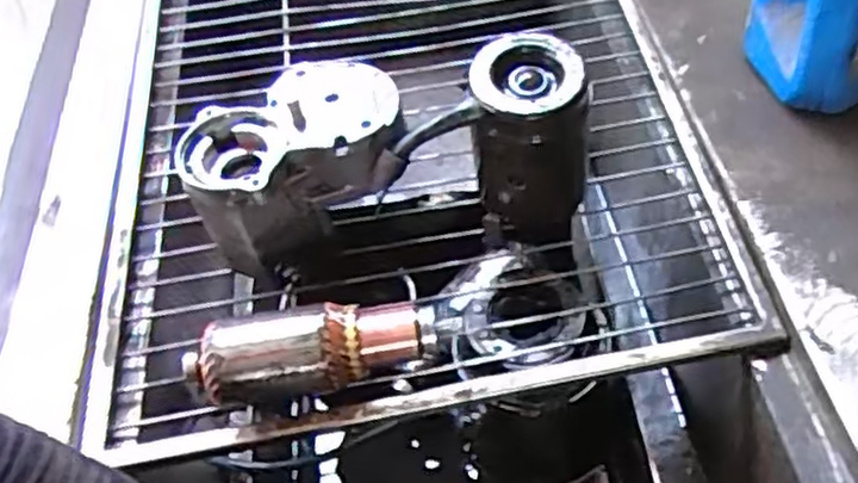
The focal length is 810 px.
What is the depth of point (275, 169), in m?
0.495
